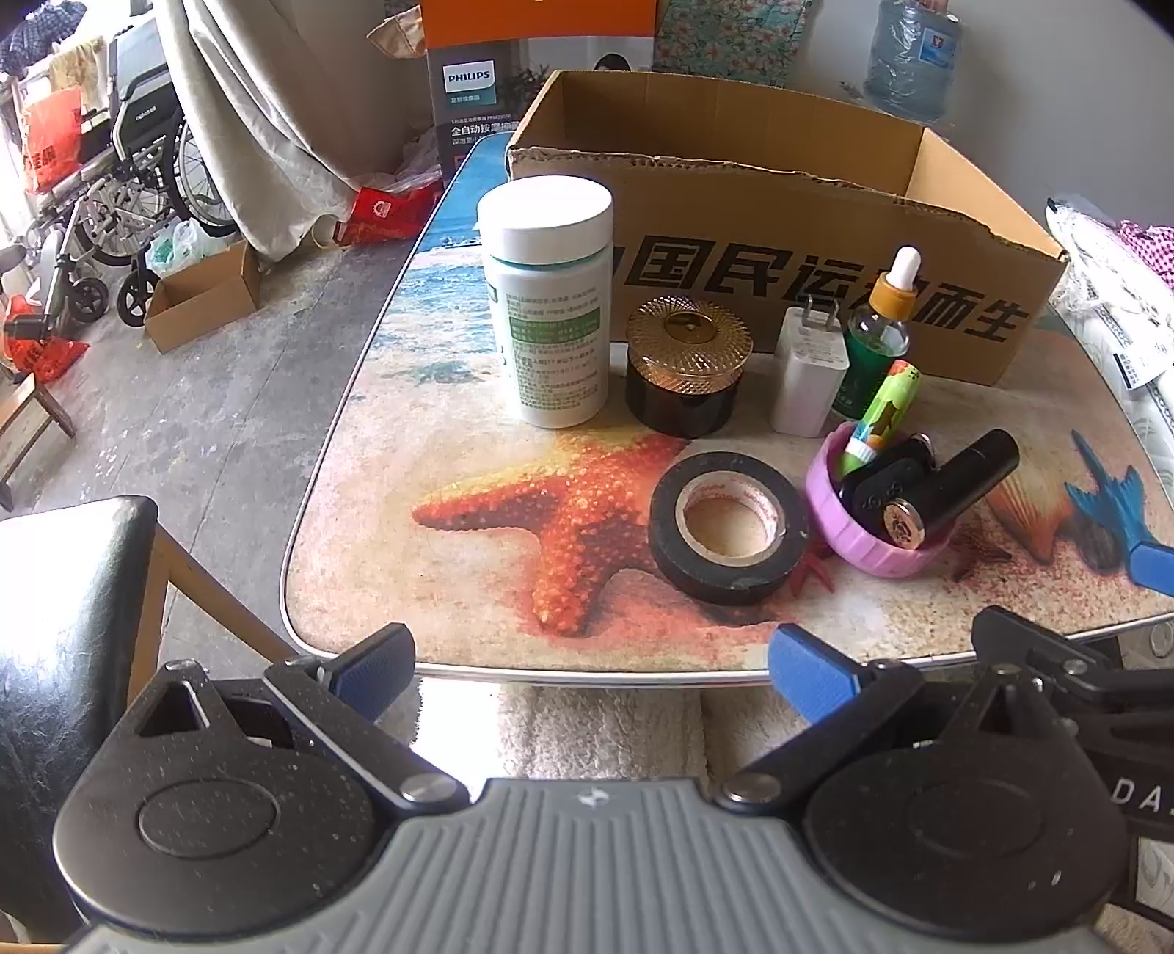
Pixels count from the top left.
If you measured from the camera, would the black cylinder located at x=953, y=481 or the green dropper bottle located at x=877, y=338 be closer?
the black cylinder
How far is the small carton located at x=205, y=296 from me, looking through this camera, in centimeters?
101.7 centimeters
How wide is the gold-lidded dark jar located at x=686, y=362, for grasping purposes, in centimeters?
5.4 centimeters
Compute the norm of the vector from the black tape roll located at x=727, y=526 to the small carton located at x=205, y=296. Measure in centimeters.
136.4 centimeters
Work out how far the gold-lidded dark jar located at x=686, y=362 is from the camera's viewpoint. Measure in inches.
9.1 inches
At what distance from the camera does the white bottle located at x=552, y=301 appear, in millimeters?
202 millimeters
